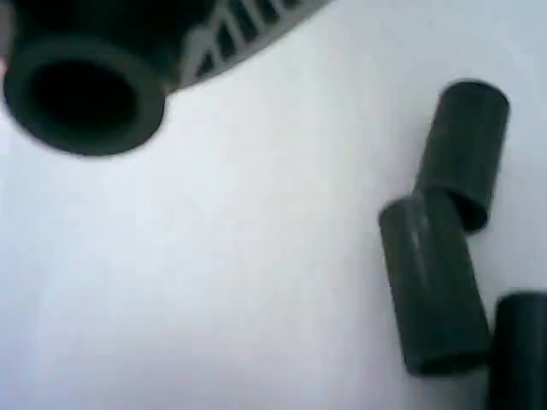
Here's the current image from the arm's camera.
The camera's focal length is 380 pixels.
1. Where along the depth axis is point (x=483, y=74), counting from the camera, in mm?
177
